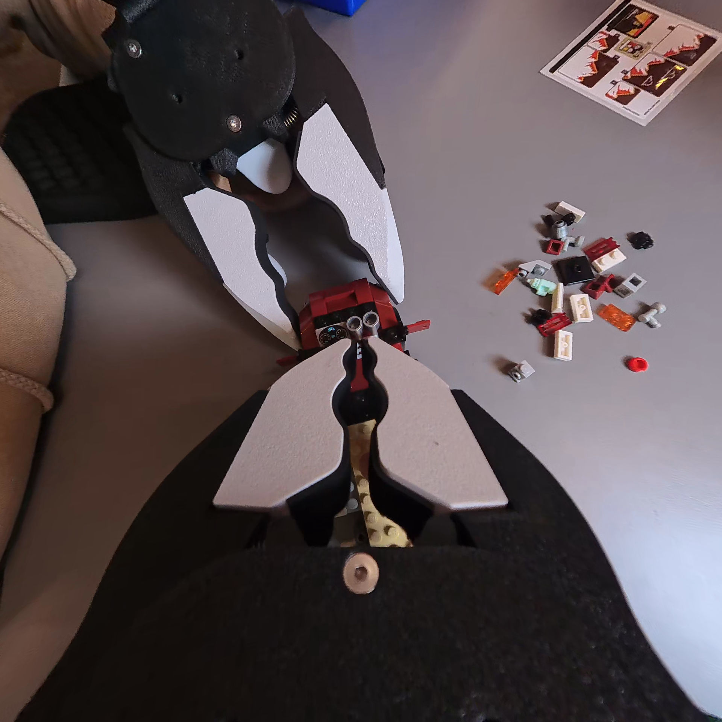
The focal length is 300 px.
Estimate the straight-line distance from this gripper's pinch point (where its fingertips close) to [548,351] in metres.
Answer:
0.112

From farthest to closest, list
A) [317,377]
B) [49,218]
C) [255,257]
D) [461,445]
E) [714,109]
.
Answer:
[49,218] > [714,109] > [255,257] > [317,377] > [461,445]

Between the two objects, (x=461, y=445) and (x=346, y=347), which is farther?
(x=346, y=347)

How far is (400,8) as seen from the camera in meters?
0.259

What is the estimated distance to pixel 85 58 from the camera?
0.756ft

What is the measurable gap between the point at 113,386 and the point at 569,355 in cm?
28.3

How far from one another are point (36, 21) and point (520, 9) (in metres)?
0.357

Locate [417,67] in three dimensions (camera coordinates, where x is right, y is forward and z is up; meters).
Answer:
(0.045, 0.240, 0.232)

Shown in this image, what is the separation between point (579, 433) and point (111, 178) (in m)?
0.351

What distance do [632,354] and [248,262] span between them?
21.2 cm

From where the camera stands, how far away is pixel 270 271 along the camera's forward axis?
0.158 meters

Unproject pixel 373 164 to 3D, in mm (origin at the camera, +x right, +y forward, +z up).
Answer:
(6, 137, 88)

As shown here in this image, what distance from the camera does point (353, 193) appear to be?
0.461 ft

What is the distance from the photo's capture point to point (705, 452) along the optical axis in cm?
15.2

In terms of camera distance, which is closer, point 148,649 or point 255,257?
point 148,649

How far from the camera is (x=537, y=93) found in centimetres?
22.0

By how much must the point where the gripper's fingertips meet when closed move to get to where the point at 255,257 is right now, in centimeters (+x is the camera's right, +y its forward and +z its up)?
(-5.2, 0.6, 4.3)

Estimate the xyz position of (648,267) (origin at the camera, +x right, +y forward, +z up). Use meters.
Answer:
(0.169, 0.179, 0.055)

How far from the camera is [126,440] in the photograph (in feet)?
0.628

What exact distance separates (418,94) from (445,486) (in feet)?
0.941

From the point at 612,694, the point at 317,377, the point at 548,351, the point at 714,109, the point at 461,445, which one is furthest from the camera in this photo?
the point at 714,109

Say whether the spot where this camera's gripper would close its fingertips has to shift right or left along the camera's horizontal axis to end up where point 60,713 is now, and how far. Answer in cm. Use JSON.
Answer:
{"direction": "left", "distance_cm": 3.8}

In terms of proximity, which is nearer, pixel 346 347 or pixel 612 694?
pixel 612 694

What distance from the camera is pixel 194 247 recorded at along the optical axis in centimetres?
14.8

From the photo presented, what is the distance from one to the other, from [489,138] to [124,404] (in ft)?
1.012

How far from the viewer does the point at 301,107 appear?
0.423 ft

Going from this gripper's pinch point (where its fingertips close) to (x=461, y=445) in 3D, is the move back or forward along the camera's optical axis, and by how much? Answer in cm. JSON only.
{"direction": "back", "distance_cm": 6.7}
